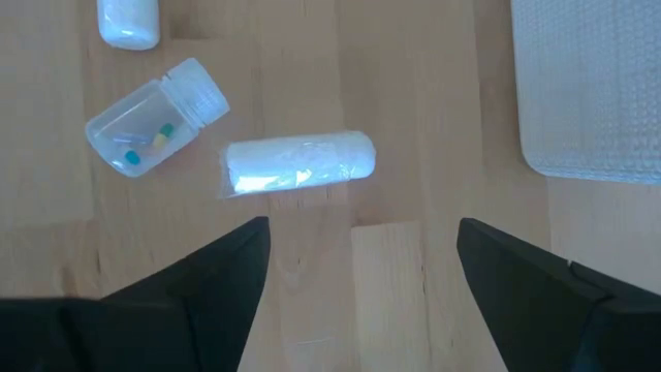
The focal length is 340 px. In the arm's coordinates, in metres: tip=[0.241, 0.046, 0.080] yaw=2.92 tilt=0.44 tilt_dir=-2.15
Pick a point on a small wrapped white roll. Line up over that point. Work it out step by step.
Small wrapped white roll: at (300, 163)
Going straight down, the gripper lands at: (322, 226)
Gap right in the picture ≈ -0.016 m
Gap up in the picture ≈ 0.033 m
Picture right, in the arm's axes = (cos(yaw), sin(yaw)) = (cos(2.92), sin(2.92)) = (-0.976, 0.220)
Picture up, in the arm's axes = (-sin(yaw), cos(yaw)) = (-0.220, -0.976)
Move = gap right × picture right + gap up × picture up = -0.016 × (-0.976, 0.220) + 0.033 × (-0.220, -0.976) = (0.008, -0.036) m
Goal = tip + move = (0.241, 0.046) + (0.008, -0.036) = (0.249, 0.010) m
Distance to move = √(0.008² + (-0.036)²) = 0.037 m
Lined up before the move (within 0.02 m)? 0.037 ≥ 0.02, so no
